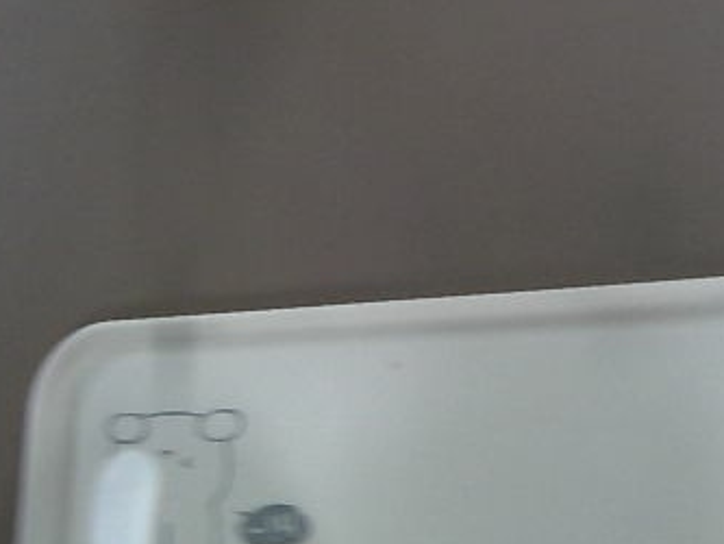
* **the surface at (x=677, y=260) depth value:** 346 millimeters.
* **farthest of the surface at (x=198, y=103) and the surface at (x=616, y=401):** The surface at (x=198, y=103).
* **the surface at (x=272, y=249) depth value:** 397 millimeters.
